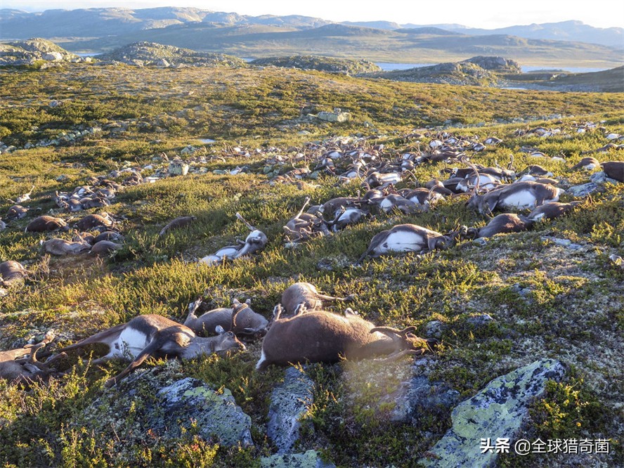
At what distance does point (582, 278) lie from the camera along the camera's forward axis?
437cm

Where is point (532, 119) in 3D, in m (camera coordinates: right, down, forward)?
(17.75, -9.26, 30.12)

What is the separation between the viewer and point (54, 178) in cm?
1708

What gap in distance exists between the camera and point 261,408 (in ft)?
11.4

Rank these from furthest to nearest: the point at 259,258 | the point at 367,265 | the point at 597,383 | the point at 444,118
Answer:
the point at 444,118 → the point at 259,258 → the point at 367,265 → the point at 597,383

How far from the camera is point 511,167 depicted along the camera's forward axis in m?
10.3

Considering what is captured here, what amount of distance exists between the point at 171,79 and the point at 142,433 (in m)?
47.3

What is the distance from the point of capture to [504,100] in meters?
40.2

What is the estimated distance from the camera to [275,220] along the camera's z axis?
9359 millimetres

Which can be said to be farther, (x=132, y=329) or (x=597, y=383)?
(x=132, y=329)

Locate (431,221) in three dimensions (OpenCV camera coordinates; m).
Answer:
(2.37, -0.26, 7.38)

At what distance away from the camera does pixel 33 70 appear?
45062 millimetres

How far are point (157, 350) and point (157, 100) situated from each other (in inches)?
1339

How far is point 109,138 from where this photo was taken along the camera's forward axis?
25.5 metres

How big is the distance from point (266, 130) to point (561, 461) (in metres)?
27.1

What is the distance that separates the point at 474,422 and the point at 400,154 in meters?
13.4

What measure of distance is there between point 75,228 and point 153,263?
162 inches

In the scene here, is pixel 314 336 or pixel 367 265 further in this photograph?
pixel 367 265

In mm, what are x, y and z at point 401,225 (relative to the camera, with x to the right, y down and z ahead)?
(1521, -137, 6348)

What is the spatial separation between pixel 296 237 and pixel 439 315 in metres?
4.11

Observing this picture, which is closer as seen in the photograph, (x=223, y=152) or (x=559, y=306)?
(x=559, y=306)

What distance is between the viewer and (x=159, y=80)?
4228 centimetres

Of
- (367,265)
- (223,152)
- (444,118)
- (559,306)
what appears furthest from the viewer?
(444,118)
